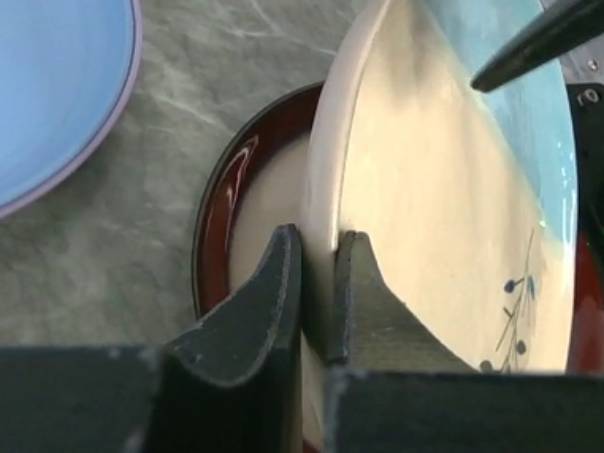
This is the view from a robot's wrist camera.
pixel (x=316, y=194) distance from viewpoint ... 0.135 m.
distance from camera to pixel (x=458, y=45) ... 0.200 m.
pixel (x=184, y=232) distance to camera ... 0.263 m.
